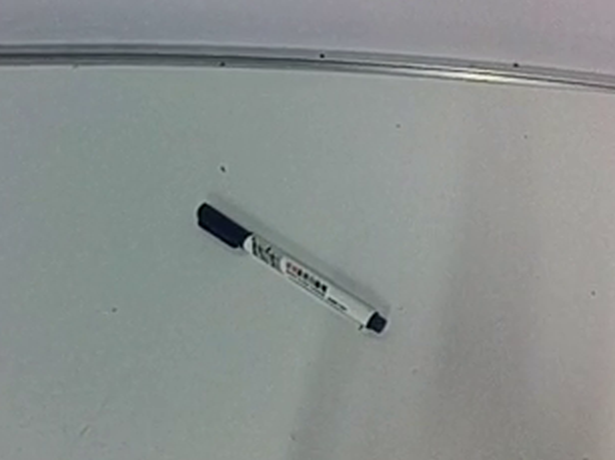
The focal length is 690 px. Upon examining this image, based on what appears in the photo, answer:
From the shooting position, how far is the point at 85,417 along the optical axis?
376mm

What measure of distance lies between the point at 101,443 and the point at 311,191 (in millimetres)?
205

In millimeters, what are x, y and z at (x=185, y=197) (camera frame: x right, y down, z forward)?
(-82, -22, 458)

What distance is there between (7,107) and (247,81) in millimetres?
210

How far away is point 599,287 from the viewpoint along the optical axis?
384mm

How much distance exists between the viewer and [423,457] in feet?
1.127

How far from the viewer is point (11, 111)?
53.8cm

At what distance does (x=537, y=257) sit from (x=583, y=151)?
92mm

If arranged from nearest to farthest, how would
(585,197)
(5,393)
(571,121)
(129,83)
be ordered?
(5,393) → (585,197) → (571,121) → (129,83)

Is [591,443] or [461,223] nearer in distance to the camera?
[591,443]

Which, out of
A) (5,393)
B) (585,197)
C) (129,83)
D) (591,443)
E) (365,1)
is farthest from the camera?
(129,83)

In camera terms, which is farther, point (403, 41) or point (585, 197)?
point (403, 41)

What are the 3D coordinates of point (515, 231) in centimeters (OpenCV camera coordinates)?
(12.8, 0.1, 41.2)

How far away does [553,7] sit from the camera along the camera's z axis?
1.507ft

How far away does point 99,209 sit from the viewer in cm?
46.3

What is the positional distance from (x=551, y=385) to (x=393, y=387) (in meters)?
0.087

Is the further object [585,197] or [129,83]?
[129,83]

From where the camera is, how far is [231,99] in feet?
1.663

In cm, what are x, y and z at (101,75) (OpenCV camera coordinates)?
(-17.0, -13.0, 54.6)

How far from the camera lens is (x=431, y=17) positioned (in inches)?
19.46

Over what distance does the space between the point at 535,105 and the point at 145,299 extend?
0.297 m

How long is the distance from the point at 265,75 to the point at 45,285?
226 mm

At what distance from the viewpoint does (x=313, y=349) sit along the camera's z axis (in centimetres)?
38.6
